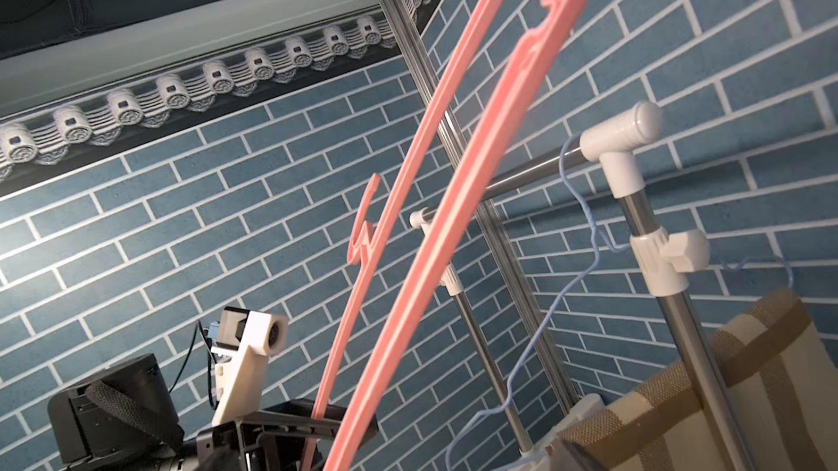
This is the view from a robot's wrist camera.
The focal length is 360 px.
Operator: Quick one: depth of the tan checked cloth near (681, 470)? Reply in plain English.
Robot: The distance between the lens and the tan checked cloth is 30.9 cm.
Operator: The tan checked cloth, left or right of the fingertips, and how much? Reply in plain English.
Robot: With respect to the gripper tips, the lateral displacement of the tan checked cloth is 25.3 cm to the right.
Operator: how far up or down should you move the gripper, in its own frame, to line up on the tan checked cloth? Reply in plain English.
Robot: Relative to where the jaws point in the wrist view, the tan checked cloth is 20.5 cm down.
